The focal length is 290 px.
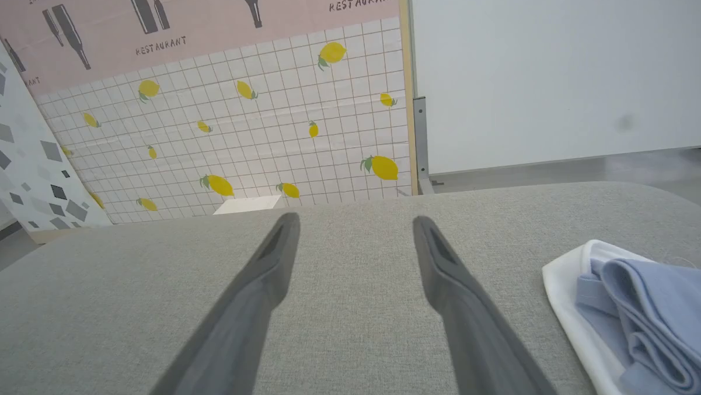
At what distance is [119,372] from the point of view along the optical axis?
23.8cm

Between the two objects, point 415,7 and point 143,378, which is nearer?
point 143,378

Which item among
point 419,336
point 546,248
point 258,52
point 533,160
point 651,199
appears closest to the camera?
point 419,336

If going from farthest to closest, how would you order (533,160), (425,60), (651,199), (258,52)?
(533,160) → (425,60) → (258,52) → (651,199)

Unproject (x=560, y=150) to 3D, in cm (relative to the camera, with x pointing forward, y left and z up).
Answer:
(104.5, -76.5, 17.1)

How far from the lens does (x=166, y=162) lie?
3.349 feet

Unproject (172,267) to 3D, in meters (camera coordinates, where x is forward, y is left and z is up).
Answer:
(0.359, 0.225, -0.089)

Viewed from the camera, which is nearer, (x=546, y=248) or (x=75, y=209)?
(x=546, y=248)

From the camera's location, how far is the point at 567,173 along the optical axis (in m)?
1.084

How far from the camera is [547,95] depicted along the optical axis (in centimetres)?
96.1

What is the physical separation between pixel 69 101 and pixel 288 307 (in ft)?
3.954

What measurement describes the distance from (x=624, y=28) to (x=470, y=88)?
0.474m

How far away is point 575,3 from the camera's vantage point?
2.721 ft

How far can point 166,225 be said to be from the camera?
0.488m

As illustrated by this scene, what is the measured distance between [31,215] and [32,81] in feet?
2.333

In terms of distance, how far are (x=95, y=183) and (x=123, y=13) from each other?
26.65 inches

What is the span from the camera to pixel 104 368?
9.60 inches

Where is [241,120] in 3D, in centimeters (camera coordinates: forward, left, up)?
(91.6, 34.6, 24.8)

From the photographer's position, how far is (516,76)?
0.941 metres

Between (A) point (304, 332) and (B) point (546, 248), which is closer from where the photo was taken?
(A) point (304, 332)

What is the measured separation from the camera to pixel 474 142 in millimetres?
1063

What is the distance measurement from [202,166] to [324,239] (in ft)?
2.736

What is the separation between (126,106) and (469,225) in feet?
3.650
